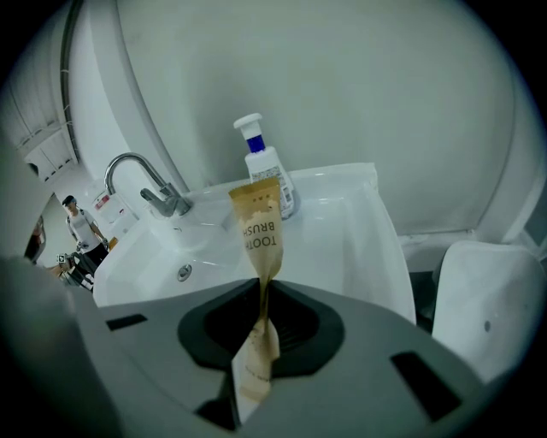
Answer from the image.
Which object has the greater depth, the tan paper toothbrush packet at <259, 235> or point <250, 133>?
Point <250, 133> is further away.
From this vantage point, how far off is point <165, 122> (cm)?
37.4 cm, roughly.
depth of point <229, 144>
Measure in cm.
It's 38.6 cm away.
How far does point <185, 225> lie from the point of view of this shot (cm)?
Looks like 34.3 cm.
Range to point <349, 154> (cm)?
Roughly 30.0 cm.
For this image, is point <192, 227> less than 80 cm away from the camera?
Yes
